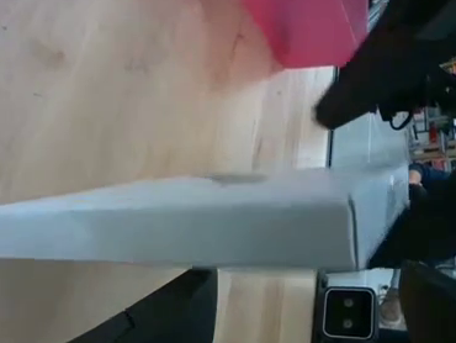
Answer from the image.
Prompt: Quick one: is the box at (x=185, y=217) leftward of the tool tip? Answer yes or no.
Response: yes

